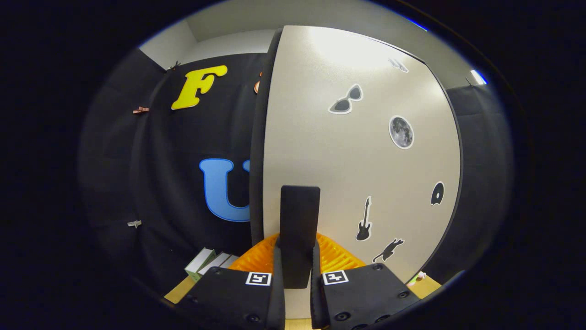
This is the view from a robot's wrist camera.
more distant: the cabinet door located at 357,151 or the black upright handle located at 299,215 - The cabinet door
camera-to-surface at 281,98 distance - 14 centimetres
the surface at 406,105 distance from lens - 14 centimetres
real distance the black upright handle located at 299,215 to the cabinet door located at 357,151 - 9 centimetres
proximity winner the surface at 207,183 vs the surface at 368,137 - The surface at 368,137
